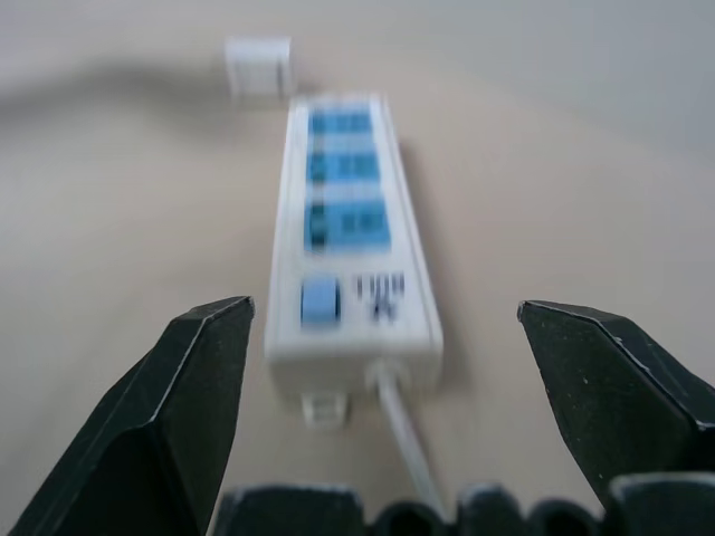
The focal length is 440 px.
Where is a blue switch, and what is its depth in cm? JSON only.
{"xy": [321, 290], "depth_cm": 15.4}
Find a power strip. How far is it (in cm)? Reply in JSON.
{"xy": [353, 317], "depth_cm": 14.9}
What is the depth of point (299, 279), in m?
0.159
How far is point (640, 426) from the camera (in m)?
0.065
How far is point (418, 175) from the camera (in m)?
0.260
